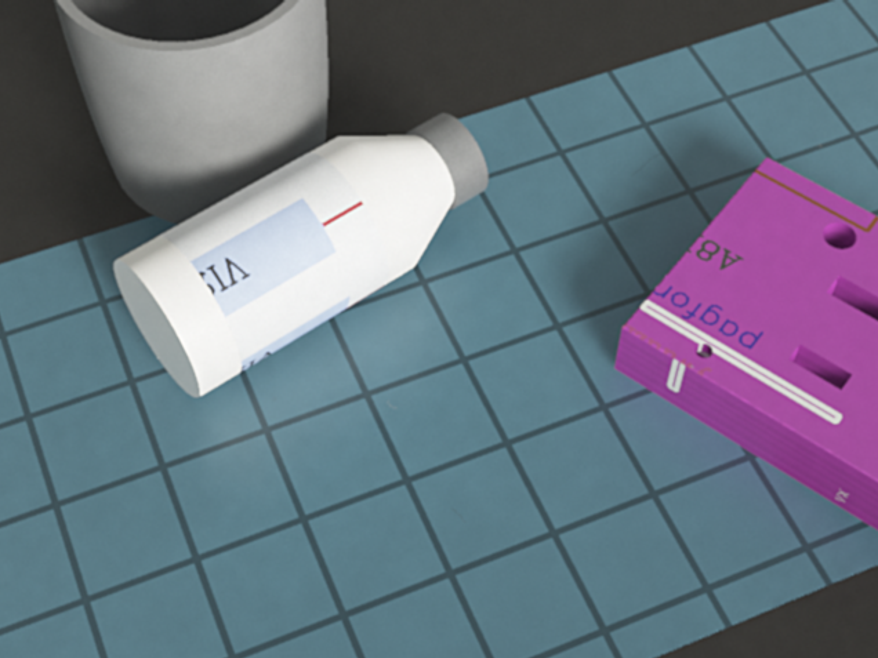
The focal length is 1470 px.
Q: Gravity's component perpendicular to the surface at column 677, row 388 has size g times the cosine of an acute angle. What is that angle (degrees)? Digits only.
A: 90
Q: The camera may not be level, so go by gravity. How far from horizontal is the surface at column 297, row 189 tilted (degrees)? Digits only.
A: 5
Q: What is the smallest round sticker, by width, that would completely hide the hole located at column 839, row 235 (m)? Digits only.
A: 0.011
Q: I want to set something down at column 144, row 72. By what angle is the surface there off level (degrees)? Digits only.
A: 90
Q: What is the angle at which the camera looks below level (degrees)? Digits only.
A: 56
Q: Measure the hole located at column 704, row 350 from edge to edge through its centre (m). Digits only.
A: 0.006
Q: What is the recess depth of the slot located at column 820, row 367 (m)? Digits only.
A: 0.008
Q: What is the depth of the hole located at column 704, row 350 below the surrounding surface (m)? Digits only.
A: 0.005
